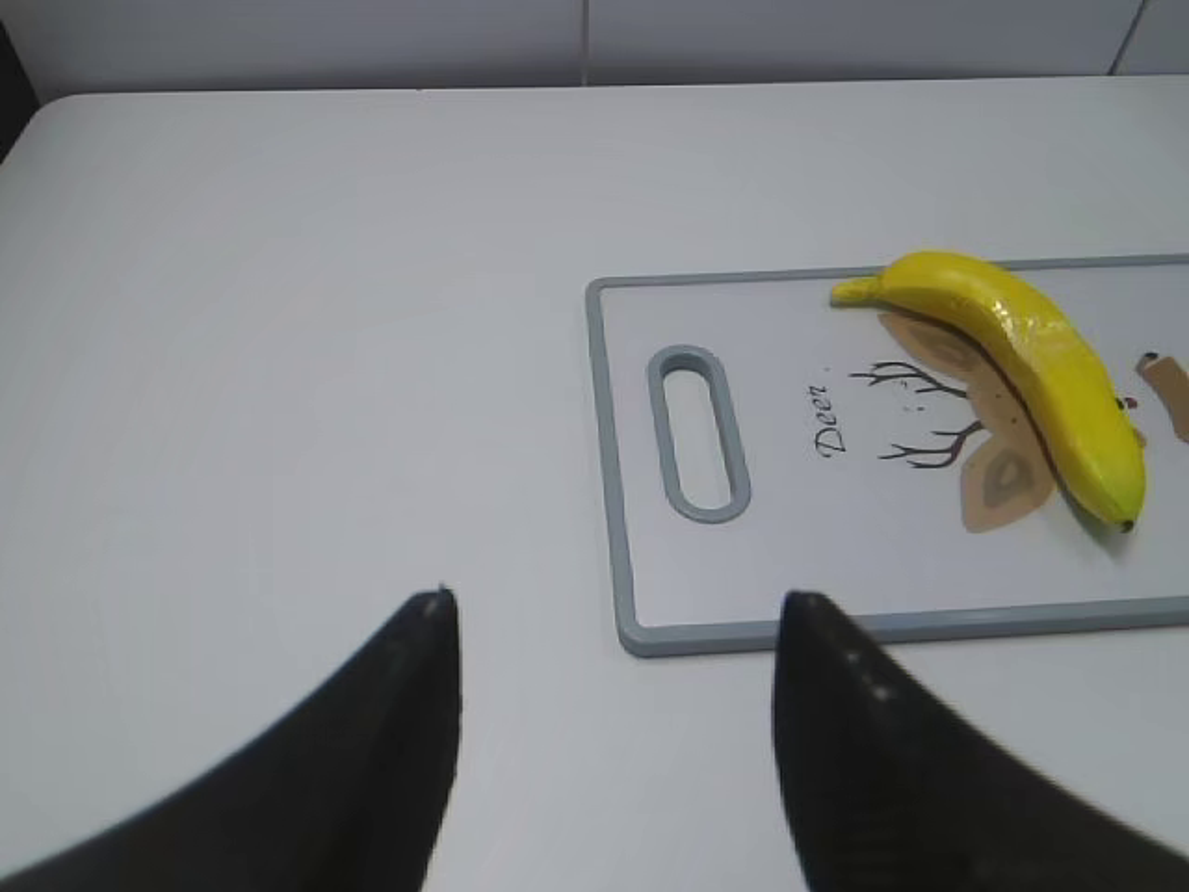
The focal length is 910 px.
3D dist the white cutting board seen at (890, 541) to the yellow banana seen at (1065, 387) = 4.5 inches
